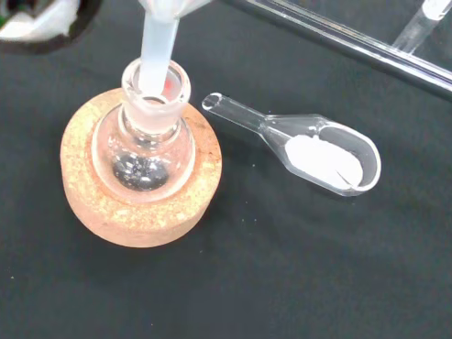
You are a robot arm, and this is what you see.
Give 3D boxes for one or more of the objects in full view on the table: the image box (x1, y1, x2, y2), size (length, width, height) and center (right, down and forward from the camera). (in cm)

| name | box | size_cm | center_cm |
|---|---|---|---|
| glass scoop | [202, 93, 380, 196] | [10.5, 3.0, 2.5] | [3.6, -1.6, 31.8] |

